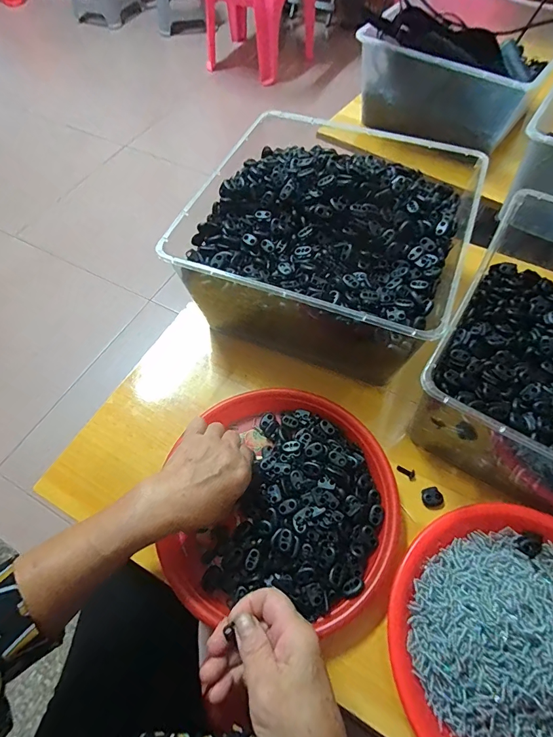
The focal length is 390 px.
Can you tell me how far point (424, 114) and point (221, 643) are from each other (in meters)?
0.812

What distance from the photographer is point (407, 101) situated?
0.685m

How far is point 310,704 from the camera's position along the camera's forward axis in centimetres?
24.6

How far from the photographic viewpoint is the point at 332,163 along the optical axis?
45.2 cm

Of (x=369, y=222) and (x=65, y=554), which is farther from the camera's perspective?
(x=369, y=222)

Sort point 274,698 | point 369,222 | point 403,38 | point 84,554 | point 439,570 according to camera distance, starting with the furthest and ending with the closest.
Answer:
point 403,38 > point 369,222 > point 439,570 > point 84,554 > point 274,698

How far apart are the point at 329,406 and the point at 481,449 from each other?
159mm

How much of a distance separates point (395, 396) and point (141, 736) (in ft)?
1.619

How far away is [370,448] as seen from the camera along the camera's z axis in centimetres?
41.2

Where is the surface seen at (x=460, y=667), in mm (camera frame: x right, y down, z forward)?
(148, 242, 315)

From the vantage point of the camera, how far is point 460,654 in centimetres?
31.7

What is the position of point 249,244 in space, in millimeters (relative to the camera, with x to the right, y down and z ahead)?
(-31, -146, 458)

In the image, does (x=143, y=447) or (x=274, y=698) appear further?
(x=143, y=447)

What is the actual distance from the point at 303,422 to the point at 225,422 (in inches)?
3.51

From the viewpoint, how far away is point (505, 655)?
305 millimetres

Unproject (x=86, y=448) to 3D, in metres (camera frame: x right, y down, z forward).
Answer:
(-0.220, 0.092, 0.451)

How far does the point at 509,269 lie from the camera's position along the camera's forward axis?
1.604 feet

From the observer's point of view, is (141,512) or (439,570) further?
(439,570)

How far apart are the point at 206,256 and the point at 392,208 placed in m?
0.221

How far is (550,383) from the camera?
0.444m

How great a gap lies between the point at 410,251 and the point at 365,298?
9.6 cm

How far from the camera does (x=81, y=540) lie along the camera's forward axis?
1.018 feet

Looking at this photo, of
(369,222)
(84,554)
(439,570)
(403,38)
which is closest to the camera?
(84,554)
